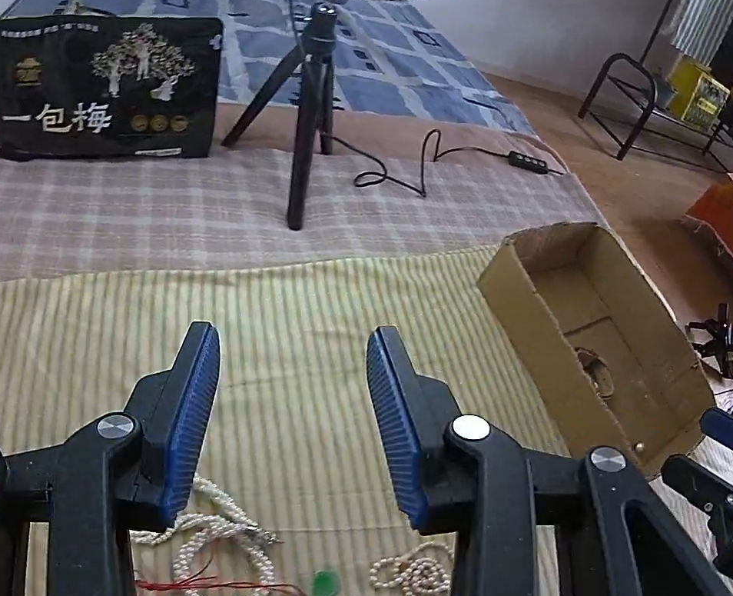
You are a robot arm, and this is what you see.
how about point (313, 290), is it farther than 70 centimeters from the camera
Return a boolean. false
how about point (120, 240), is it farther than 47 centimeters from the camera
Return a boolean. false
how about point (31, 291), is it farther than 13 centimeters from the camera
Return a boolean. true
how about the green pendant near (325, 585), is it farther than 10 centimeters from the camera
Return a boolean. true
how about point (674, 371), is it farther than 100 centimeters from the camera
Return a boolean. false
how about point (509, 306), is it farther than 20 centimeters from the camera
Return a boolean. true
